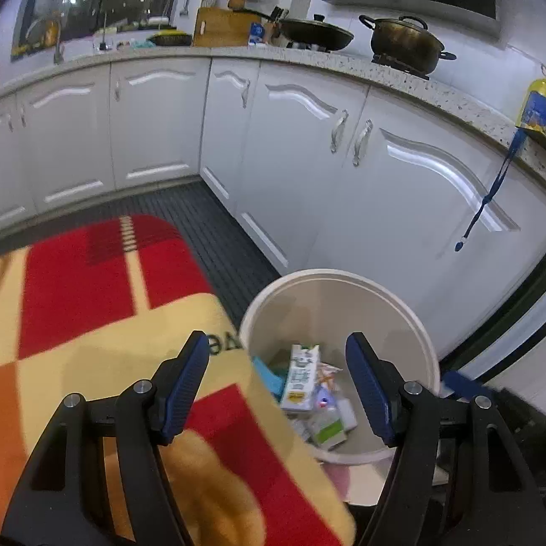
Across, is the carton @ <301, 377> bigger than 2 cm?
yes
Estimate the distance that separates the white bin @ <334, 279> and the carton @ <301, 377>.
Looks like 16.4 cm.
